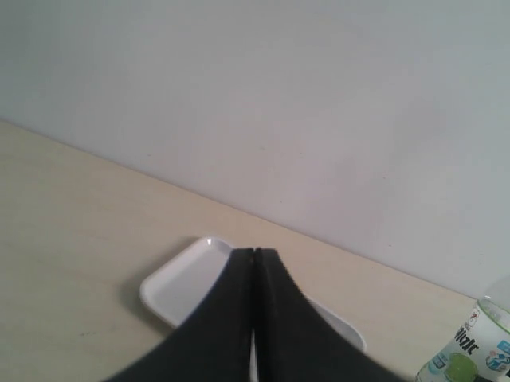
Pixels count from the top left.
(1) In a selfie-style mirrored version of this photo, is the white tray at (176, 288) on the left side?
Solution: No
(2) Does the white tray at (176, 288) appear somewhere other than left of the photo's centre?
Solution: No
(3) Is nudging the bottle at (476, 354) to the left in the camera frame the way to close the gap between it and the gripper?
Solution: Yes
